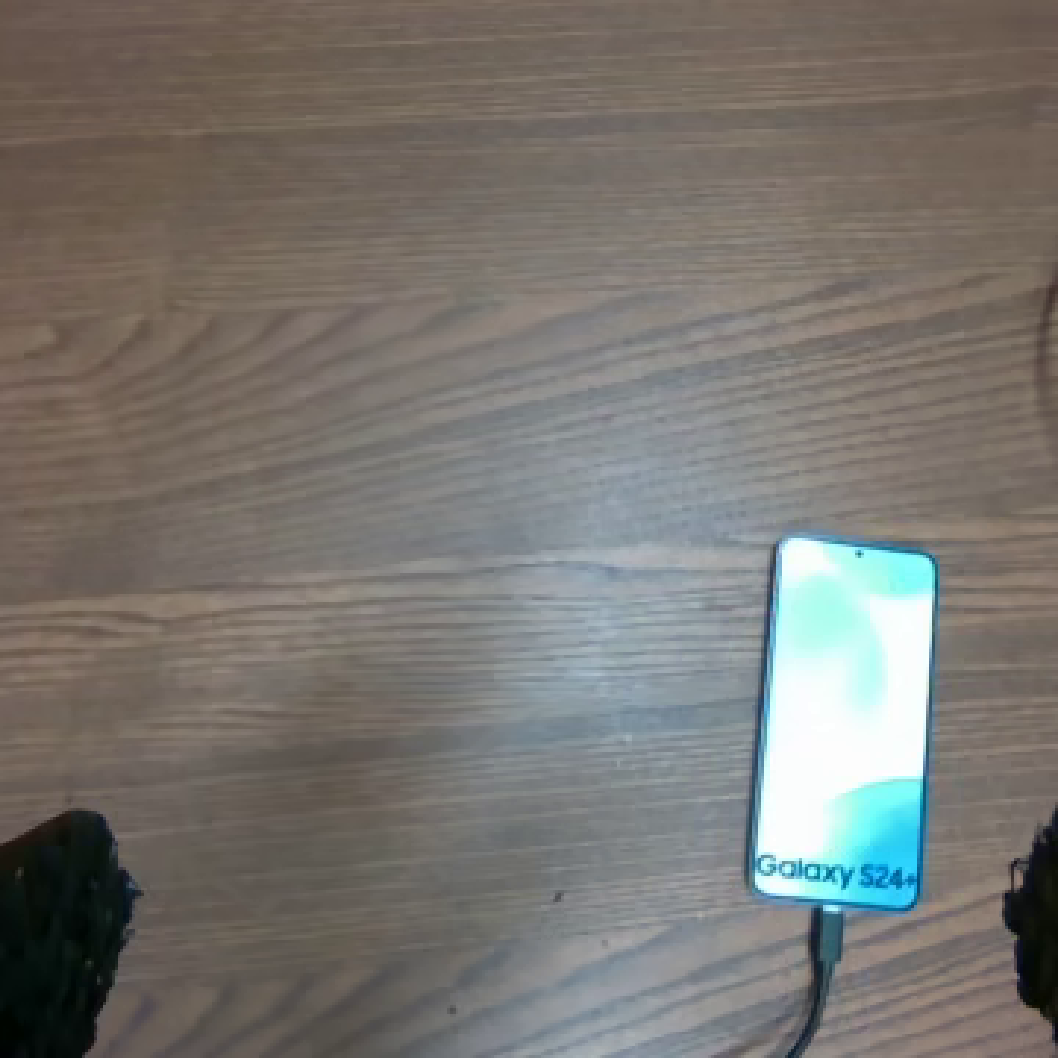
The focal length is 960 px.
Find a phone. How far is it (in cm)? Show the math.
Location: (839, 812)
Endpoints: (832, 903), (863, 546)
Size in pixels = √((863 − 832)² + (903 − 546)²) = 358 px
Physical size ≈ 15.6 cm
Depth = focal length × physical size / size in pixels = 960 × 15.6 / 358 = 41.8 cm
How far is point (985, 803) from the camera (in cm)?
42.9
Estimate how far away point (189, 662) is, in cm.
40.1
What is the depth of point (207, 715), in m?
0.40
